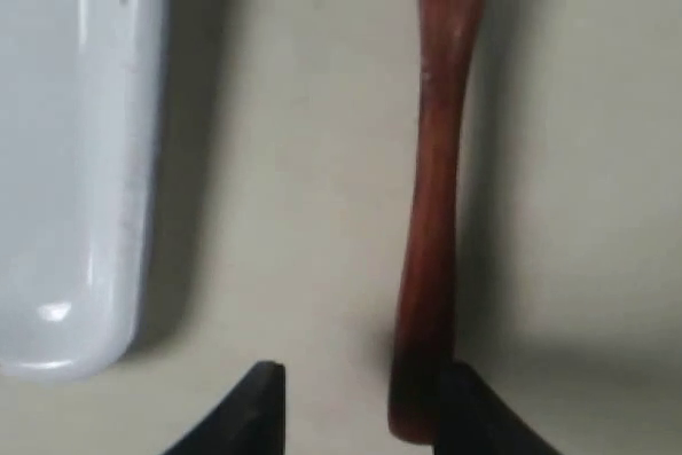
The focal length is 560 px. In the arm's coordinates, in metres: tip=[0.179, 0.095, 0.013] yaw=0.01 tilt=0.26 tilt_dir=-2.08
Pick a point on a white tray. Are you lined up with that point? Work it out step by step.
White tray: pixel (80, 172)
Going straight down, the gripper lands at: (375, 323)
Gap right in the image ≈ -0.068 m
Gap up in the image ≈ 0.036 m
Image right, in the arm's axes = (cos(yaw), sin(yaw)) = (cos(0.01), sin(0.01)) = (1.000, 0.010)
Image up, in the arm's axes = (-sin(yaw), cos(yaw)) = (-0.010, 1.000)
Move = gap right × image right + gap up × image up = -0.068 × (1.000, 0.010) + 0.036 × (-0.010, 1.000) = (-0.068, 0.035) m
New position = tip + move = (0.179, 0.095) + (-0.068, 0.035) = (0.111, 0.130) m
Distance to move = √((-0.068)² + 0.035²) = 0.076 m
Lined up (within 0.02 m)? 0.076 ≥ 0.02, so no
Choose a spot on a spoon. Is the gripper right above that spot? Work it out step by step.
Spoon: pixel (430, 229)
Going straight down, the gripper lands at: (375, 323)
Gap right in the image ≈ 0.011 m
Gap up in the image ≈ 0.034 m
Image right, in the arm's axes = (cos(yaw), sin(yaw)) = (cos(0.01), sin(0.01)) = (1.000, 0.010)
Image up, in the arm's axes = (-sin(yaw), cos(yaw)) = (-0.010, 1.000)
Move = gap right × image right + gap up × image up = 0.011 × (1.000, 0.010) + 0.034 × (-0.010, 1.000) = (0.011, 0.034) m
New position = tip + move = (0.179, 0.095) + (0.011, 0.034) = (0.190, 0.129) m
Distance to move = √(0.011² + 0.034²) = 0.036 m
Lined up (within 0.02 m)? 0.036 ≥ 0.02, so no
